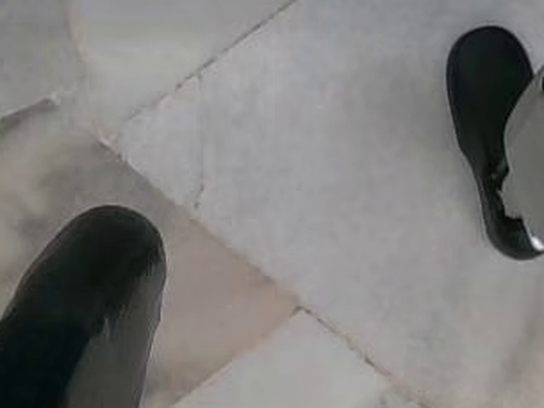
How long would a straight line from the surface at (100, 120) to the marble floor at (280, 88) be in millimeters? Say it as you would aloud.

one hundred forty-two millimetres

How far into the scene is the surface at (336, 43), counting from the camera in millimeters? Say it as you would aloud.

five hundred forty-nine millimetres

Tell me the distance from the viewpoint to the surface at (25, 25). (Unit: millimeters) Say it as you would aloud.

five hundred sixty-four millimetres

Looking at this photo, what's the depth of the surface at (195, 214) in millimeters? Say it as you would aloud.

five hundred seventy-seven millimetres

